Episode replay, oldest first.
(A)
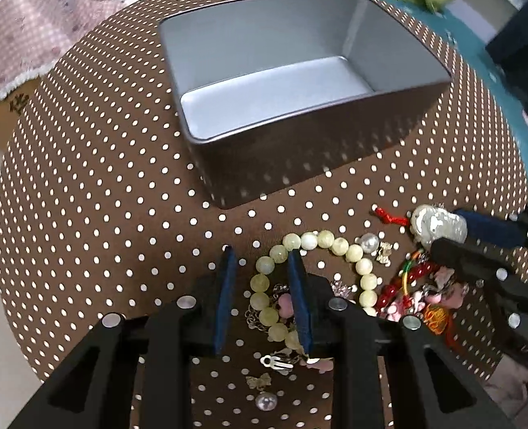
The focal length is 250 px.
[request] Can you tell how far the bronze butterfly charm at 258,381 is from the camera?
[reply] 108 millimeters
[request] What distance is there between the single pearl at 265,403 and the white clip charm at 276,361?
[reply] 25 millimeters
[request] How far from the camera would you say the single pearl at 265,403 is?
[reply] 100 millimeters
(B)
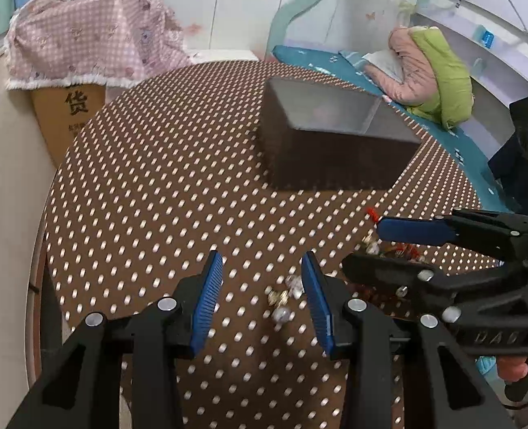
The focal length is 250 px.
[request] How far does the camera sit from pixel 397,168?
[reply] 221 millimeters
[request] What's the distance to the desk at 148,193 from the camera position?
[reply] 191 millimeters
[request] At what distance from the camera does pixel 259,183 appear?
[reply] 219 millimeters
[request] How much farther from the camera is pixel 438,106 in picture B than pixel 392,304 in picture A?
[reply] 906 millimeters
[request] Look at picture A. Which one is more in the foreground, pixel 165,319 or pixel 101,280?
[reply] Pixel 165,319
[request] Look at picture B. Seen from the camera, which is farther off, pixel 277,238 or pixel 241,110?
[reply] Pixel 241,110
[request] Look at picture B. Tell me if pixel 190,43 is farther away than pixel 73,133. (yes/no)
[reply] Yes
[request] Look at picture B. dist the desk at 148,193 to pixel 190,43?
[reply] 1460 millimeters
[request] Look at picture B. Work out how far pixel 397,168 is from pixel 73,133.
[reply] 1099 millimeters
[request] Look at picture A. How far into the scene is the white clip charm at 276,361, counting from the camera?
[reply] 109 millimeters
